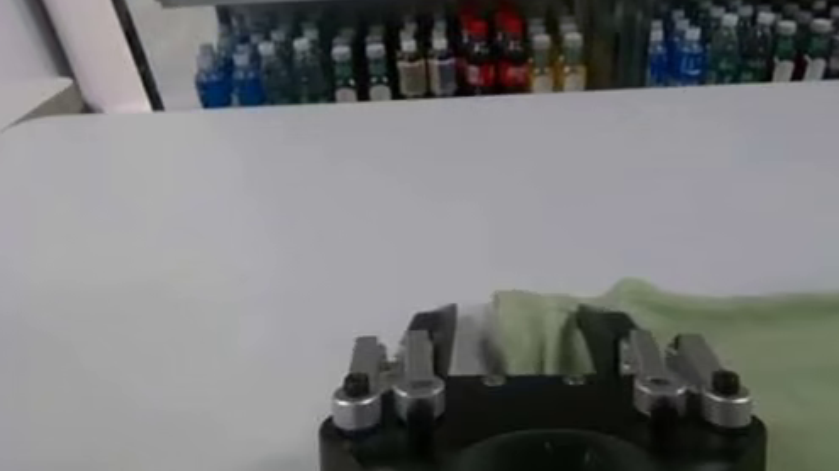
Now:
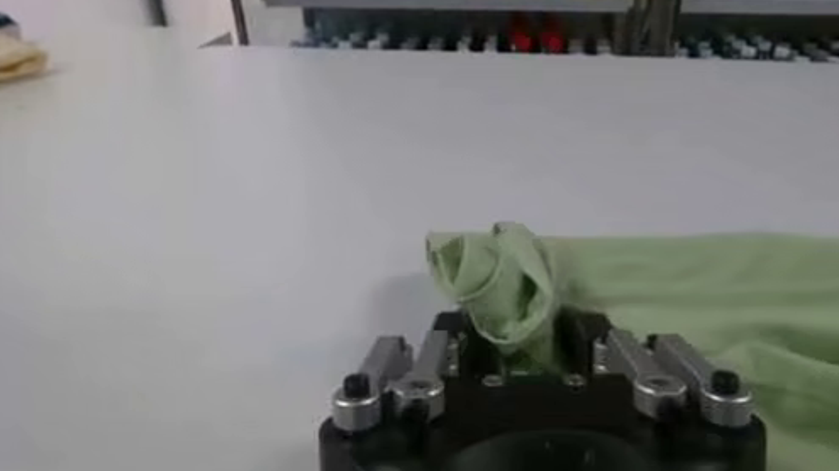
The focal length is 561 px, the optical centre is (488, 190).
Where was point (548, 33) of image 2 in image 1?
[504, 13]
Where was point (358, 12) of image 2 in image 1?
[279, 5]
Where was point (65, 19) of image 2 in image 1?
out of view
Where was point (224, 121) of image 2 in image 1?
[11, 318]
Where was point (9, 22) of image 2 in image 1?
out of view
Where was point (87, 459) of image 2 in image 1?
out of view
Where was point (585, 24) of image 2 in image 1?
out of view
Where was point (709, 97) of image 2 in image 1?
[792, 171]
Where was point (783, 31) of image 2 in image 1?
out of view
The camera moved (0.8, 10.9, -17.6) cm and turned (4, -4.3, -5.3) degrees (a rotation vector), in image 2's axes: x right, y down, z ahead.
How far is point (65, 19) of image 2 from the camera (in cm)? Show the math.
Match in image 1: out of view, so can't triangulate
Depth by eye ≈ 203.1 cm
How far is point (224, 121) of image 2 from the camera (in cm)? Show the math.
Match in image 1: (11, 318)
Lens distortion: small
Corrected for the turn = (11, 318) rotated by (-4, 4.3, 5.3) degrees = (62, 310)
Parallax in y = 310 - 121 = 189 px
Pixels from centre = 310 - 190 = 120 px
Depth = (focal length · move down - pixels from centre · move ahead) / parallax = (561 · 10.9 - 120 · (-17.6)) / 189 = (6114.9 - (-2112)) / 189 = 8226.9 / 189 = 43.5 cm
